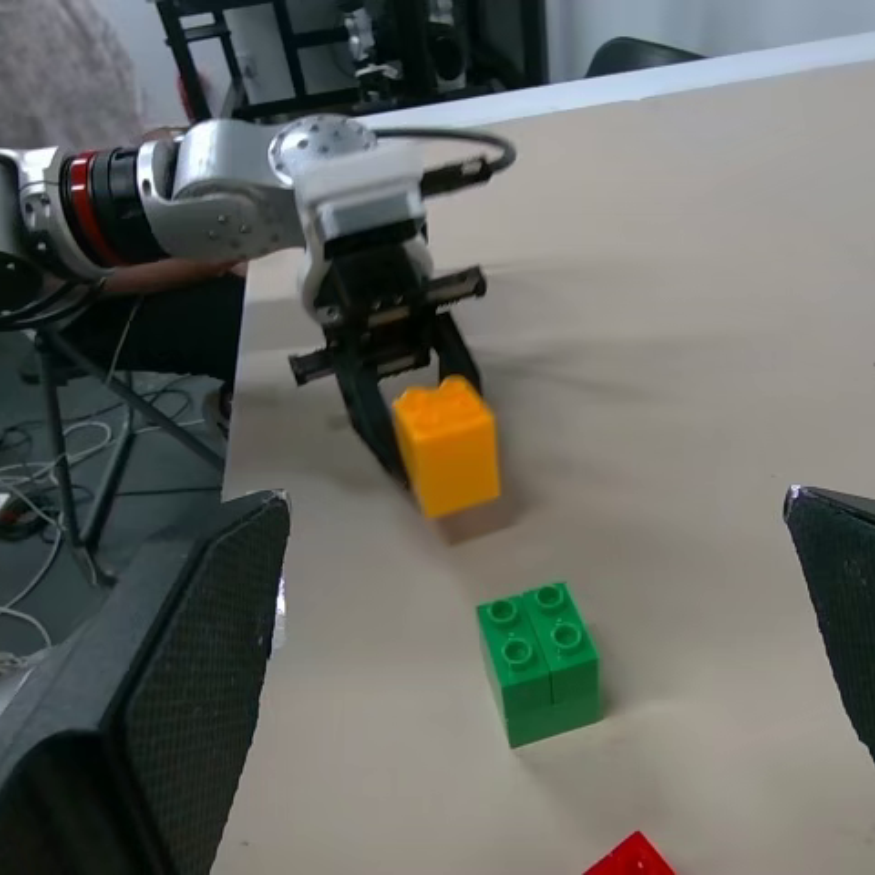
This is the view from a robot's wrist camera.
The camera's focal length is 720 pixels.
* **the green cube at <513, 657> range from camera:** 20.7 centimetres
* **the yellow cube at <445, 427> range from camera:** 25.4 centimetres
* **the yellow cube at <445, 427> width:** 3.5 centimetres
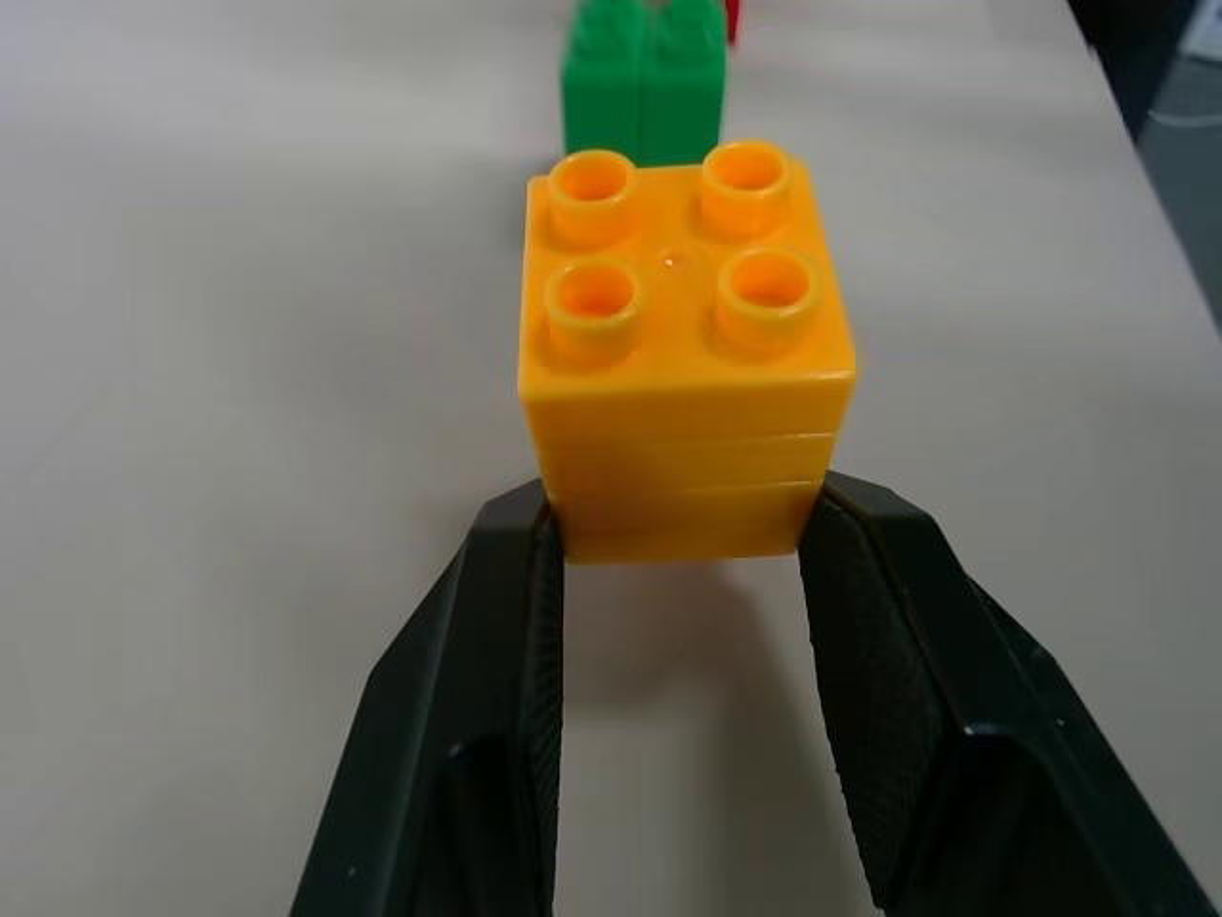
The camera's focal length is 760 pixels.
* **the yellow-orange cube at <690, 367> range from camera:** 7.6 centimetres
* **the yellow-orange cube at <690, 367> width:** 3.4 centimetres
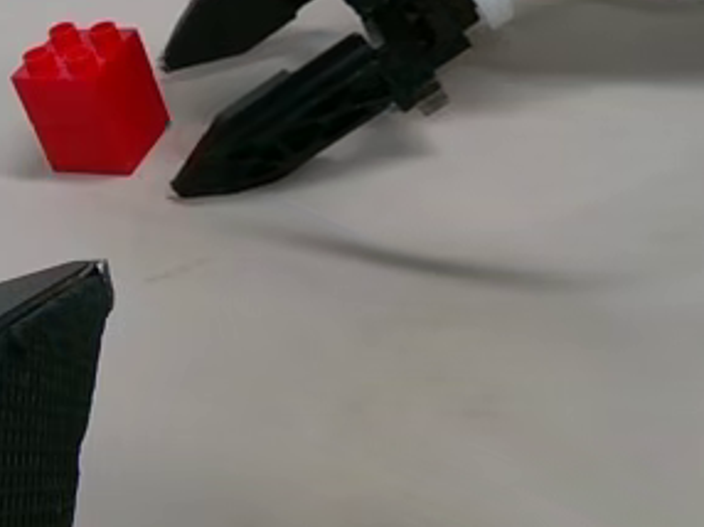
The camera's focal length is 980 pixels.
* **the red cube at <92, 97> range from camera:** 30.3 centimetres
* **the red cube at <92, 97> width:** 4.3 centimetres
